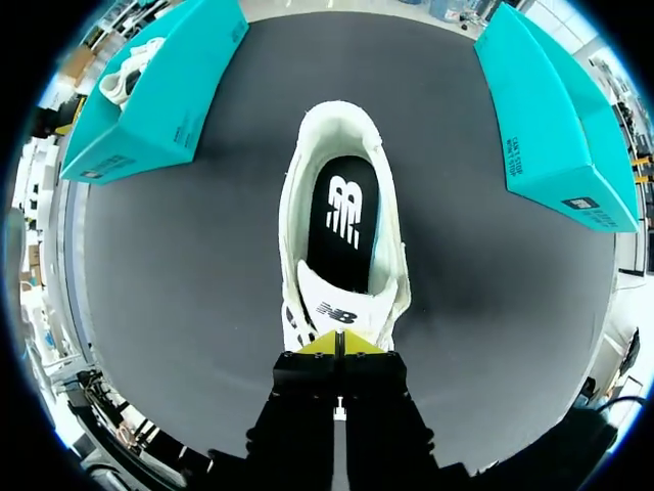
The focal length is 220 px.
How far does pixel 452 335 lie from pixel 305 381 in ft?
0.741

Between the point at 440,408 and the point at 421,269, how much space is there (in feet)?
0.731

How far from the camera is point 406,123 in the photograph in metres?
0.209

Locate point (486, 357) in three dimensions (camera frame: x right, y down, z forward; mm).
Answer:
(205, 148, 224)

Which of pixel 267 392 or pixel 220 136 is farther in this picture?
pixel 267 392

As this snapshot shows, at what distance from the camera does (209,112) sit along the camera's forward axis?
0.702 ft

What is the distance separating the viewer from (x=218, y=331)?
9.16 inches

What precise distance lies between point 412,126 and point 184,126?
279 mm

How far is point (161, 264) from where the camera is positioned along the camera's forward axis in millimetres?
231

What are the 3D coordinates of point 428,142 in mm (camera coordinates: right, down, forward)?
(100, -125, 210)

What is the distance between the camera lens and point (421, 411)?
0.232 m

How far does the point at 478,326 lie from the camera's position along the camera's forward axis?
0.727 ft

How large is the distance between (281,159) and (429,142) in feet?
0.556

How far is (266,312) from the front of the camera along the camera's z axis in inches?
8.97

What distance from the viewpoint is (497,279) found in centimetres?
21.7

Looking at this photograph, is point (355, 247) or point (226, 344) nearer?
point (355, 247)

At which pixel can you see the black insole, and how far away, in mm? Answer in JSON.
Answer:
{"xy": [342, 220], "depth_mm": 175}

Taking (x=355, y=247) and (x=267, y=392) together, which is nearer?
(x=355, y=247)
